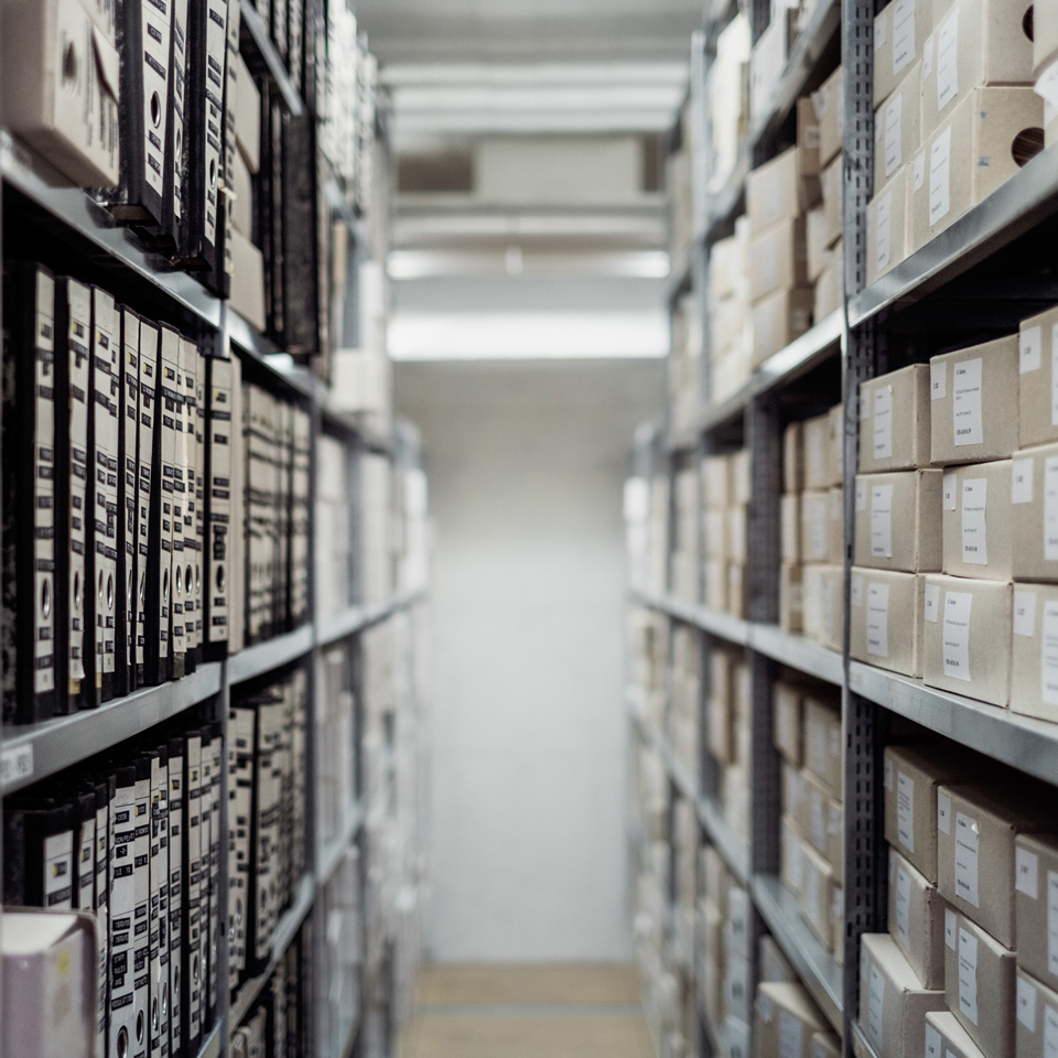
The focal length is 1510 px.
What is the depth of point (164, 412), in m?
1.370
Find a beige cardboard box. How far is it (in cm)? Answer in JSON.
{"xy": [981, 852], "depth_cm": 134.4}
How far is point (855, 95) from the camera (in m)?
1.593
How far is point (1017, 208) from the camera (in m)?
1.179
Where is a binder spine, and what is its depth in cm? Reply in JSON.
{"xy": [146, 504], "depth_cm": 133.6}
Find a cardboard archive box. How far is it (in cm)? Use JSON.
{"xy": [974, 403], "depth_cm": 134.6}
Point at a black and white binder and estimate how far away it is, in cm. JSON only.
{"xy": [72, 481], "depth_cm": 118.9}
